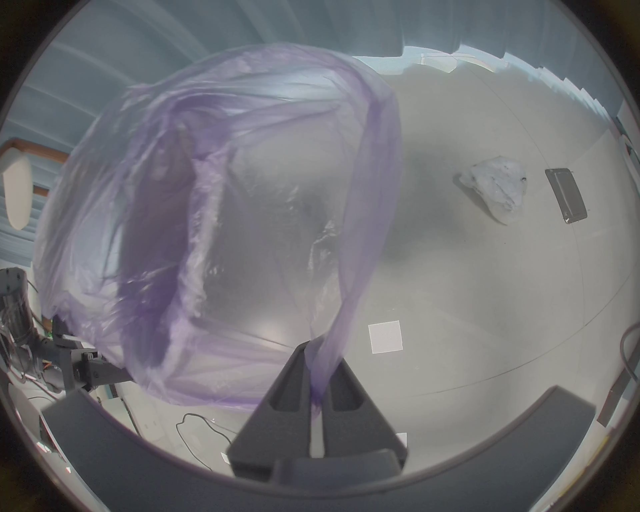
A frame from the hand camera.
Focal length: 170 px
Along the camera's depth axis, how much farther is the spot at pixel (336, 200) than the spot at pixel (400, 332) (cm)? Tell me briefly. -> Just about 4 cm.
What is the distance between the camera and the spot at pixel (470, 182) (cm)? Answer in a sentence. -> It's 19 cm away.
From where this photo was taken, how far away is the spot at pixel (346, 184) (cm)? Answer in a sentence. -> I'd say 28 cm.
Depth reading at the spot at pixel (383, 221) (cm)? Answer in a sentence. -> It's roughly 26 cm from the lens.
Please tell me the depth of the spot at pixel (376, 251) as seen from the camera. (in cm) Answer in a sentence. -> The depth is 26 cm.
